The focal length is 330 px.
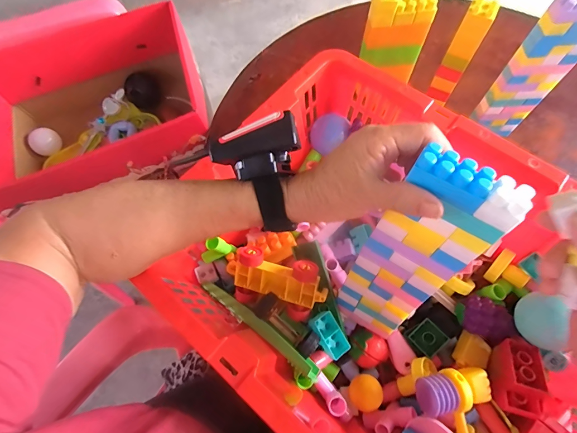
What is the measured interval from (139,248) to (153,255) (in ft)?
0.051

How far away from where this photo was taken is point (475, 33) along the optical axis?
404 millimetres

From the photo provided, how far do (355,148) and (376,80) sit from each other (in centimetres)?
20.7

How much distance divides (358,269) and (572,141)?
18.70 inches

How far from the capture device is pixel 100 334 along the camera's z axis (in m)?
0.390

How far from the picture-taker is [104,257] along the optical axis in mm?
254

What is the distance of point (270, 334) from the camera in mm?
361

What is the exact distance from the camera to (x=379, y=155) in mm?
231

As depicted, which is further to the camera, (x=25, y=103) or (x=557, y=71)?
(x=25, y=103)

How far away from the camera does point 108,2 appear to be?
64.5cm

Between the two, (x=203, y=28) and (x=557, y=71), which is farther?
(x=203, y=28)

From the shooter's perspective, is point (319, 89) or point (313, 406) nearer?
point (313, 406)

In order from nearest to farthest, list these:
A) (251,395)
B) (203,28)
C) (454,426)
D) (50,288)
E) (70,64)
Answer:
(50,288) < (251,395) < (454,426) < (70,64) < (203,28)

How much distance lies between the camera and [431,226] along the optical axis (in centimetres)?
24.0

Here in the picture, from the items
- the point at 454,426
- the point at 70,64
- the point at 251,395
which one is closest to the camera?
the point at 251,395

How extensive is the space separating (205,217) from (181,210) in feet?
0.062

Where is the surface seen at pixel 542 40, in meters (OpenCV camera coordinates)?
(0.289, -0.200, 0.375)

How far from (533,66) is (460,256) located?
0.324 meters

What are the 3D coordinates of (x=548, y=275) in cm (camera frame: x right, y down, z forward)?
(18.7, 4.2, 23.7)

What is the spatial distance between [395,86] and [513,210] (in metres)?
0.239

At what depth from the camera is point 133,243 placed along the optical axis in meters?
0.256

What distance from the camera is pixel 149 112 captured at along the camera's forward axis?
701mm

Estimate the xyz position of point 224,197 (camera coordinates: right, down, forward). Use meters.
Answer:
(-0.051, -0.015, 0.259)
